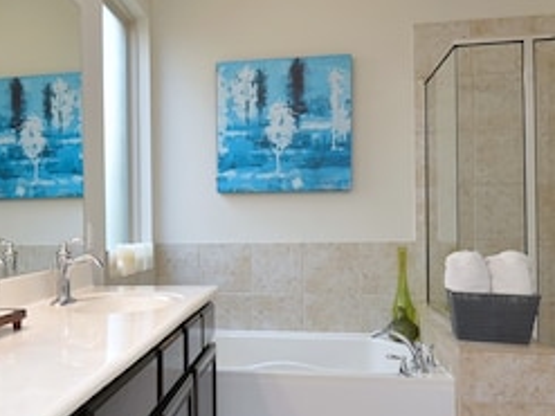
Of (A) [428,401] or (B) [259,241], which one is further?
(B) [259,241]

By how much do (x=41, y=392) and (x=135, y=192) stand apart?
2505mm

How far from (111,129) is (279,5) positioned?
116 cm

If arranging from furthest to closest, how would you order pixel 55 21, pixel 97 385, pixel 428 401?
pixel 428 401 > pixel 55 21 > pixel 97 385

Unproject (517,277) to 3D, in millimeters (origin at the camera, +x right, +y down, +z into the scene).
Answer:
(863, 269, 2505)

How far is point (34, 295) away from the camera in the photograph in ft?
6.25

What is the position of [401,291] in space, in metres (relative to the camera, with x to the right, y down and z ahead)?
(0.60, 0.44, 3.33)

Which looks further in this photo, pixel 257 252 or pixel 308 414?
pixel 257 252

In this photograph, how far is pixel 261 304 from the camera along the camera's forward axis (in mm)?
3382

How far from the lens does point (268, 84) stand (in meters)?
3.41

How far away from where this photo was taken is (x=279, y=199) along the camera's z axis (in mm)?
3431

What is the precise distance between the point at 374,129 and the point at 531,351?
146cm

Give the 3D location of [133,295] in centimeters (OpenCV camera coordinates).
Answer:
(-52, 31, 214)

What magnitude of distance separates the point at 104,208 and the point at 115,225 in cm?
55

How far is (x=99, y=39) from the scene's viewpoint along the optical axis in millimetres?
2534

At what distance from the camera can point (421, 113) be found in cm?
344

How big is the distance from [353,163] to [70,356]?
98.3 inches

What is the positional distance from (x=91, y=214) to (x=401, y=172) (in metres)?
1.77

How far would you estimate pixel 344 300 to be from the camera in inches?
133

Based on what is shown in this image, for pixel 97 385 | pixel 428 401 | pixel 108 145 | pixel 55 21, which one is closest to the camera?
pixel 97 385

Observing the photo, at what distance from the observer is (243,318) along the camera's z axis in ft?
11.1

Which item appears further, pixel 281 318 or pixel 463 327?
pixel 281 318

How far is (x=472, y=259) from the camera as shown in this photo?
2.56 m
